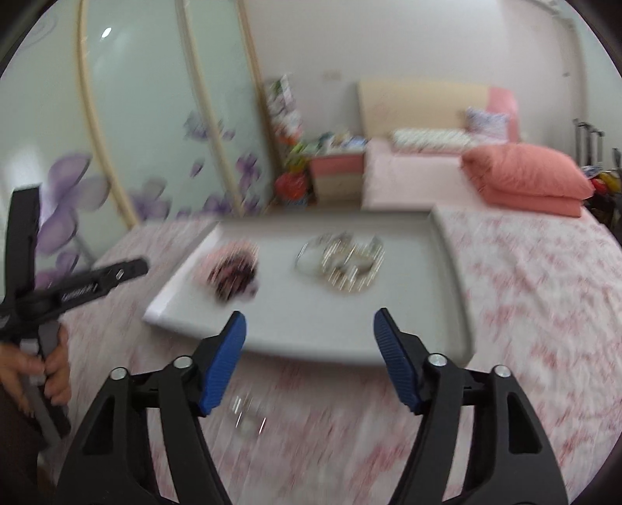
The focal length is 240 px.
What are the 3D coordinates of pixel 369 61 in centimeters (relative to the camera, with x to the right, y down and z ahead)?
(49.1, -160.6, 149.7)

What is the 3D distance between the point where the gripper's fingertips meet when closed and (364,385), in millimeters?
80

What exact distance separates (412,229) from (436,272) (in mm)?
77

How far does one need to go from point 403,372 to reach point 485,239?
27.6 centimetres

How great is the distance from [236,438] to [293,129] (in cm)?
211.5

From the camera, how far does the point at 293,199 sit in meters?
1.971

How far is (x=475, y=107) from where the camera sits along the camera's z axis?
139.7 cm

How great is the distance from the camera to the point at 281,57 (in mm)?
1621

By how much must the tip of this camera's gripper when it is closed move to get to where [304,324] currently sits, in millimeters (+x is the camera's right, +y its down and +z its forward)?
(-7, 30, 85)

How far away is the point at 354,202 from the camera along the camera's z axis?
76.80 inches

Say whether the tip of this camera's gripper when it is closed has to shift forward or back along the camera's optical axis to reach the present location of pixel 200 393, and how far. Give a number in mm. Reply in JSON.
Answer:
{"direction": "back", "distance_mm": 69}

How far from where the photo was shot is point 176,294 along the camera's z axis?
279 millimetres

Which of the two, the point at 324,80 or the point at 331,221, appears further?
the point at 324,80

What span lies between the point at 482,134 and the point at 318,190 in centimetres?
152.8

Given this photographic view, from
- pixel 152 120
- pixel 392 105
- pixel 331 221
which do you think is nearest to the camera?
pixel 331 221

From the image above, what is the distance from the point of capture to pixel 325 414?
14.4 cm

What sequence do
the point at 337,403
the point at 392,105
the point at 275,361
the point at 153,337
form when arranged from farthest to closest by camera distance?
1. the point at 392,105
2. the point at 153,337
3. the point at 275,361
4. the point at 337,403

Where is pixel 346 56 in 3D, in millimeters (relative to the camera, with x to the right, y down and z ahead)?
(304, -1660, 1515)

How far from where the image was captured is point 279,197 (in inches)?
89.40

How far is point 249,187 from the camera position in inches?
71.33

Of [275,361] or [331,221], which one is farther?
[331,221]

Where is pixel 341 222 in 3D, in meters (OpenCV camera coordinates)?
(0.041, -0.039, 0.317)

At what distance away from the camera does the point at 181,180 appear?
1.165 meters

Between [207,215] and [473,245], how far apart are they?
144.0 centimetres

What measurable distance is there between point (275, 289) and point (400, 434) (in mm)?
190

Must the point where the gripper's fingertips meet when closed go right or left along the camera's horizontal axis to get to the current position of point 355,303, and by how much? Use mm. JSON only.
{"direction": "right", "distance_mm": 42}

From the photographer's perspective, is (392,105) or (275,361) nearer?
(275,361)
